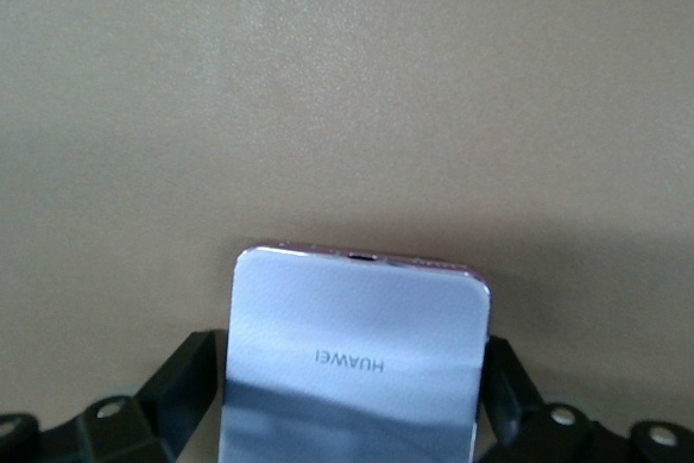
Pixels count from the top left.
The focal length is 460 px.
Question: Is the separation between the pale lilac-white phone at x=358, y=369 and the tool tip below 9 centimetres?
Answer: Yes

